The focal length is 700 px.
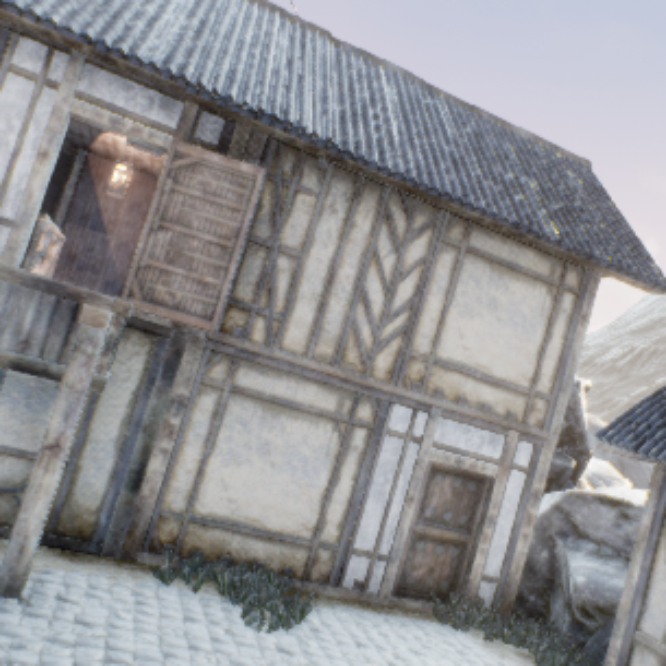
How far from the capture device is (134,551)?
9.18 metres

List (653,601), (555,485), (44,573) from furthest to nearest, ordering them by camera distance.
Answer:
(555,485) → (44,573) → (653,601)

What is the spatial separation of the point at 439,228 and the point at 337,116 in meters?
2.15

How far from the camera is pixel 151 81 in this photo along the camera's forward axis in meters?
9.14

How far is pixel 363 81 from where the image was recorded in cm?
1181

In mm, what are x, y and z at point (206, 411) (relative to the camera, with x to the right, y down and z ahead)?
(-1599, 1047, 9432)

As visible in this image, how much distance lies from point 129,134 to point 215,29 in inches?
99.1

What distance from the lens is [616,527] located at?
10.5 m

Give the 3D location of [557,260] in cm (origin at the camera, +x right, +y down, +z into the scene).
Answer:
(363, -115, 1083)

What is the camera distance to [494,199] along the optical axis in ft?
33.8

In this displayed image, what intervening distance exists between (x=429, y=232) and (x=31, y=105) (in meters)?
5.30

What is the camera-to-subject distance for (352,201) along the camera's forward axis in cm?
995

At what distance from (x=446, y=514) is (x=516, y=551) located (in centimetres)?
136

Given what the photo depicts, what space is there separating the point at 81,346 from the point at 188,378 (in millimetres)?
2268

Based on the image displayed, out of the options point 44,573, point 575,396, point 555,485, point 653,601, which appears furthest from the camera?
point 575,396

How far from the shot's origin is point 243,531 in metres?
9.50

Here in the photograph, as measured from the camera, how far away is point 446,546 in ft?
34.1

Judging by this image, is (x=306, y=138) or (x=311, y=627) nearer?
(x=311, y=627)

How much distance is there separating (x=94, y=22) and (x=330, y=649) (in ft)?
25.5

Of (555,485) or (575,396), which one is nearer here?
(555,485)

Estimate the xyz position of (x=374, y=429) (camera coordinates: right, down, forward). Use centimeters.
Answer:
(65, 139, 998)

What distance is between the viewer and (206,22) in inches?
417

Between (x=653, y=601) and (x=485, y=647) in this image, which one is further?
(x=485, y=647)
